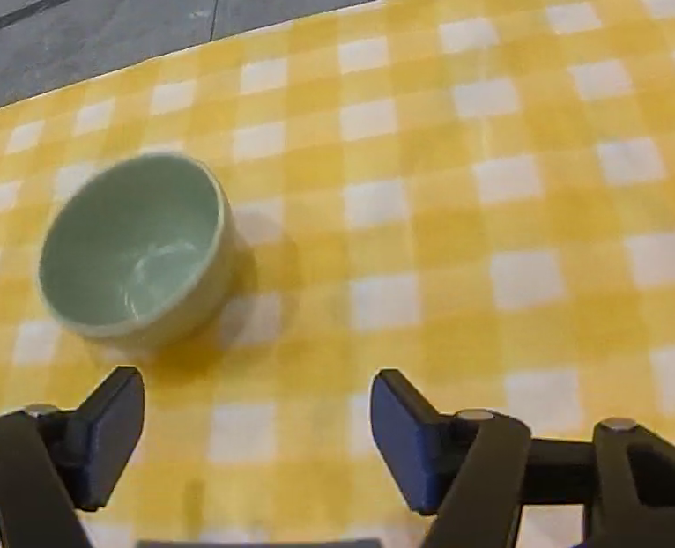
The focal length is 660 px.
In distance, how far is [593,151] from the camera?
0.304 meters

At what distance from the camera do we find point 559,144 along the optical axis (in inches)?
12.23

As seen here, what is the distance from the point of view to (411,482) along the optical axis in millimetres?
104

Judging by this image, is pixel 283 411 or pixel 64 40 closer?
pixel 283 411

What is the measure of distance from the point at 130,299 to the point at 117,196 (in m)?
0.052

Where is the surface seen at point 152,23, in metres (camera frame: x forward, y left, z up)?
(1.187, 0.356, 0.489)

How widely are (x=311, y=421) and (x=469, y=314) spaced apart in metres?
0.081

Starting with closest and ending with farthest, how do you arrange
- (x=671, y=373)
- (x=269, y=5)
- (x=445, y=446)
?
(x=445, y=446) → (x=671, y=373) → (x=269, y=5)

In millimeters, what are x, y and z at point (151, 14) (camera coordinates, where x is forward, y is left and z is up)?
(1204, 364, 515)

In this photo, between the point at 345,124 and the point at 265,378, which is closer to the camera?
the point at 265,378

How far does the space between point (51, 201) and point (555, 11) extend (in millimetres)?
333

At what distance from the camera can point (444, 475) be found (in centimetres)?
9.8

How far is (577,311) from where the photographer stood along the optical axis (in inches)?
10.53

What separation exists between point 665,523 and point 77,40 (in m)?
1.401

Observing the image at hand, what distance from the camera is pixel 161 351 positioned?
31.0cm

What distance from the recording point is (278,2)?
110.9 cm

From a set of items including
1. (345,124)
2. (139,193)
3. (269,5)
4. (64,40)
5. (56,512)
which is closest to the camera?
(56,512)

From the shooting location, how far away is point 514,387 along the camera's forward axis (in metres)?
0.260

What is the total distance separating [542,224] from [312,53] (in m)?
0.185

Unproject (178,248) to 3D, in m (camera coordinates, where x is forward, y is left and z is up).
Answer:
(0.320, 0.078, 0.012)

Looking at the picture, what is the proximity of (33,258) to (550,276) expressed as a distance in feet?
0.946

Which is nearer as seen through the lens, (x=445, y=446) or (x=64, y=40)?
(x=445, y=446)

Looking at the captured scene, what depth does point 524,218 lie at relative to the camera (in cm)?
29.7
